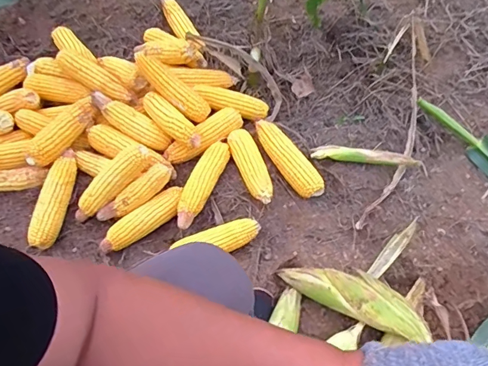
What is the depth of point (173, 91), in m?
0.948
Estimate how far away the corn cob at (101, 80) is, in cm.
100.5
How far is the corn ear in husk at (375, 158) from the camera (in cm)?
93.7
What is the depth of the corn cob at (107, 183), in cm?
89.0
